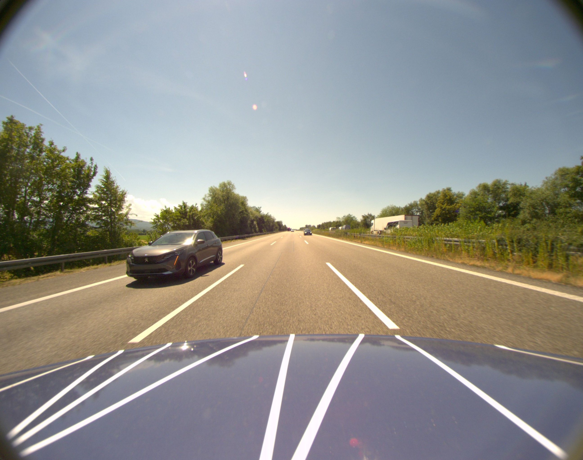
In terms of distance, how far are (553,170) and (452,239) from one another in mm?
30874

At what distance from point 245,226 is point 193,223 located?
85.9 ft

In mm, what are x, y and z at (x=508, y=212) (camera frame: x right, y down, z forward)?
(32974, -3050, 31265)

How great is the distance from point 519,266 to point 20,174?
20.7 meters

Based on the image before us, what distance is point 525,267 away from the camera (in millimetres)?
6788

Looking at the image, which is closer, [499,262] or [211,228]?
[499,262]

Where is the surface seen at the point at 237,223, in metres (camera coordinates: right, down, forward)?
(-11.28, -1.76, 42.21)

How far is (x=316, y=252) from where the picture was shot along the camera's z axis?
1354cm

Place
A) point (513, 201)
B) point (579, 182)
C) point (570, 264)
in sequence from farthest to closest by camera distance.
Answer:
point (513, 201)
point (579, 182)
point (570, 264)

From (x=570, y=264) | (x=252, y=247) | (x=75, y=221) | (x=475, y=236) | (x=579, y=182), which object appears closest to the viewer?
(x=570, y=264)

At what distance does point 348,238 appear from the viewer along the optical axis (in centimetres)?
2593

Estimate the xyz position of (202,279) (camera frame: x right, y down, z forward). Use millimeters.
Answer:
(-3161, 1648, 7168)

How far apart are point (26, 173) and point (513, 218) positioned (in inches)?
1896

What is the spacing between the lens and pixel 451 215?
40.5 meters

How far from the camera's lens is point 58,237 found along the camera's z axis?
37.8 ft

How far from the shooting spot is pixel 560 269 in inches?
229

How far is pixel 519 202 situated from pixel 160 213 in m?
50.5

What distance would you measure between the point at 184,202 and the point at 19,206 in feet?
56.2

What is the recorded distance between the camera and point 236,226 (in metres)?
42.5

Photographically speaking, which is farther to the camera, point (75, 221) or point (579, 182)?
point (579, 182)

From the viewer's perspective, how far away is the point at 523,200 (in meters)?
27.5

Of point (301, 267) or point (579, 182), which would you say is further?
point (579, 182)

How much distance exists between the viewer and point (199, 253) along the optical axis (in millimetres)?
7550
